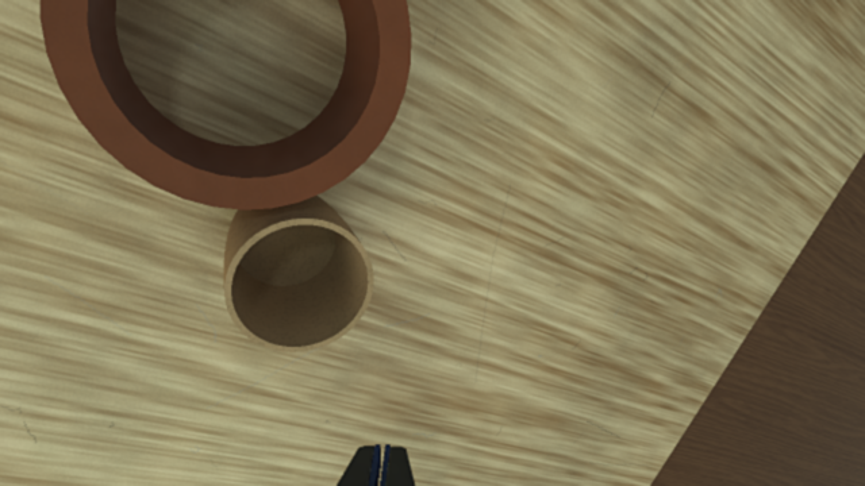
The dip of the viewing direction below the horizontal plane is 60 degrees.
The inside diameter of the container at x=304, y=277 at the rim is 4.4 centimetres.
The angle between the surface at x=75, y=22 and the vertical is 90 degrees.
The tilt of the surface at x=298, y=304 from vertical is 4 degrees.
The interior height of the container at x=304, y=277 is 4.5 centimetres.
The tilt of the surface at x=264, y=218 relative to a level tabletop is 89 degrees.
